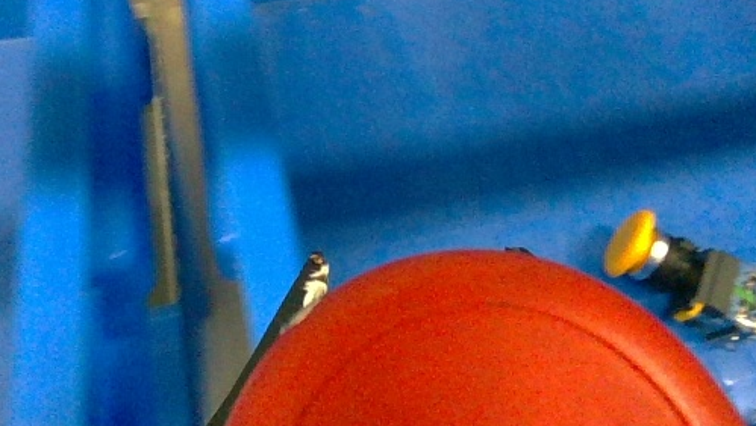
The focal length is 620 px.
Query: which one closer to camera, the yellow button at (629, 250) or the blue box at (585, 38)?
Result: The yellow button.
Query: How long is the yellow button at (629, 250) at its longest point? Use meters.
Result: 0.037 meters.
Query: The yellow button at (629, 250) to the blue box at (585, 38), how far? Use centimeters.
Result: 15.7 centimeters.
